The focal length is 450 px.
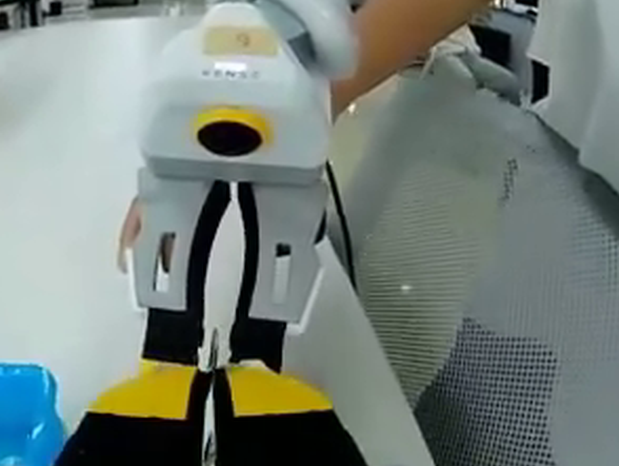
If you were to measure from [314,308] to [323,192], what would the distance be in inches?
5.76

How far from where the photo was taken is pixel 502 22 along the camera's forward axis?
11.969ft

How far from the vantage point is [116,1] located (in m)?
4.924

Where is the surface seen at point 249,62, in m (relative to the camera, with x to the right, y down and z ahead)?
(-0.019, -0.056, 0.138)

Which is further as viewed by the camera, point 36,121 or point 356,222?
point 36,121

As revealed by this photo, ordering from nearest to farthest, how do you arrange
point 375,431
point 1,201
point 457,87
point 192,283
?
point 192,283 < point 375,431 < point 457,87 < point 1,201

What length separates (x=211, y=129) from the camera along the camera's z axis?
0.147m

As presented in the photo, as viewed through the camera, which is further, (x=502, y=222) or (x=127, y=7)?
(x=127, y=7)

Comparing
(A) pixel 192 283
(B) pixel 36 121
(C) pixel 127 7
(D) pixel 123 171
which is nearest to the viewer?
(A) pixel 192 283

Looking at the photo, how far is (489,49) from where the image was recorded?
3.675 meters

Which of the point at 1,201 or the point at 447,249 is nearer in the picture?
the point at 447,249

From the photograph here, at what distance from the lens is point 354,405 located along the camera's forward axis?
10.17 inches

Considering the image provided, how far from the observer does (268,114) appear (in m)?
0.146

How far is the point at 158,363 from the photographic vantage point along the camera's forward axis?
17.0 centimetres

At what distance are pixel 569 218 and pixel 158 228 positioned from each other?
0.827 feet

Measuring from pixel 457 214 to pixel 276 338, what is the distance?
20.1 centimetres

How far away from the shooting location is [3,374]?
0.174 metres

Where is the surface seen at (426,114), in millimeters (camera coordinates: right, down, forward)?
(100, -93, 352)

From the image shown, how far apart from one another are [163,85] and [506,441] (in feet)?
0.917

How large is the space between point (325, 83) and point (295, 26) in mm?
28

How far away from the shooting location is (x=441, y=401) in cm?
29.0

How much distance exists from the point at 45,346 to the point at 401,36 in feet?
1.039

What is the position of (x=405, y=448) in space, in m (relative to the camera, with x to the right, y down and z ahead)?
(0.061, 0.125, 0.235)
